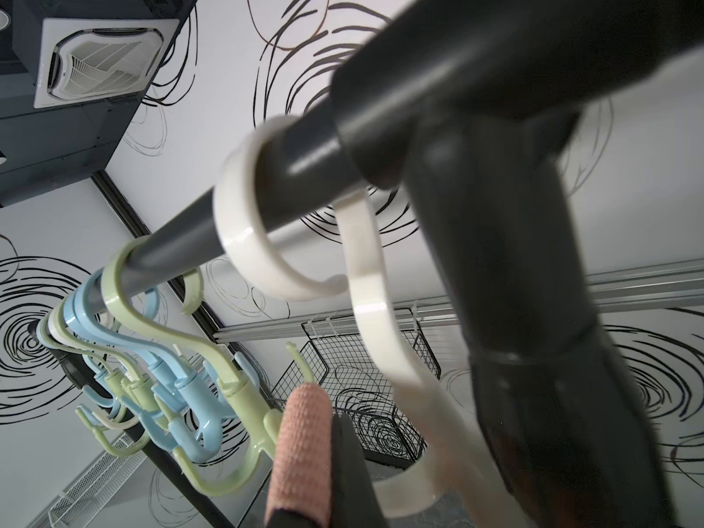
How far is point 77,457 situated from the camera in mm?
607

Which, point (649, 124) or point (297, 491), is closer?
point (297, 491)

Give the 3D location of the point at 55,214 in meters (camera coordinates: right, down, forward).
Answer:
(-0.710, -0.111, 0.641)

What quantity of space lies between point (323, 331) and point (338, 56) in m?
0.440

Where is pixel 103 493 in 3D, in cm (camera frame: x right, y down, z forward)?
(-52.5, 45.1, 57.6)

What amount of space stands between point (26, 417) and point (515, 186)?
922 mm

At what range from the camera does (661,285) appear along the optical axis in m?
0.333

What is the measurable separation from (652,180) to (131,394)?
0.506m

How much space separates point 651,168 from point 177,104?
65.1 cm

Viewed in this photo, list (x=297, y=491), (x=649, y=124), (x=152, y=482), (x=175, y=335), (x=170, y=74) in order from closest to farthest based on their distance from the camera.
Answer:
(x=297, y=491) → (x=175, y=335) → (x=649, y=124) → (x=170, y=74) → (x=152, y=482)

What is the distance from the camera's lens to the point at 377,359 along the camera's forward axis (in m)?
0.095

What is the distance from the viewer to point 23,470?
540 millimetres

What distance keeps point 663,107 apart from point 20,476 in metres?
1.104

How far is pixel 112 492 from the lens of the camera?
57.8 cm

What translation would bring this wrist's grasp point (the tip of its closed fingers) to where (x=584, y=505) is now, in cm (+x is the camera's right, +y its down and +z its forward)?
(5.2, -0.7, -3.4)

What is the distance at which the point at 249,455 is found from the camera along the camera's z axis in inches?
6.28

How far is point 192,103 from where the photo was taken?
48.5cm

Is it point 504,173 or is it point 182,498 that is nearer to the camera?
point 504,173

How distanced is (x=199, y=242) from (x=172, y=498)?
97.3cm

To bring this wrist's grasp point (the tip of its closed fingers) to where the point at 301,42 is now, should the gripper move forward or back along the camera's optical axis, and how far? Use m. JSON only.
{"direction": "forward", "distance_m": 0.270}

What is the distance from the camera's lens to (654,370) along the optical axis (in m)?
0.405

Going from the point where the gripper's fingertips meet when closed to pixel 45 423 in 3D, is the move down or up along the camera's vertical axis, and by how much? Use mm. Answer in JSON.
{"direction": "down", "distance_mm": 269}

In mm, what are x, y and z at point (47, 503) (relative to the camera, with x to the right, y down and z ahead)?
(-635, 466, 558)

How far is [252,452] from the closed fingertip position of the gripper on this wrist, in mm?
92

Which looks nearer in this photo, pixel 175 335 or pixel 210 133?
pixel 175 335

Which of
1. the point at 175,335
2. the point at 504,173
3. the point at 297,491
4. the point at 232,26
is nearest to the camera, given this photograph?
the point at 504,173

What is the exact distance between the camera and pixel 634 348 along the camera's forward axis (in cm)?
40.1
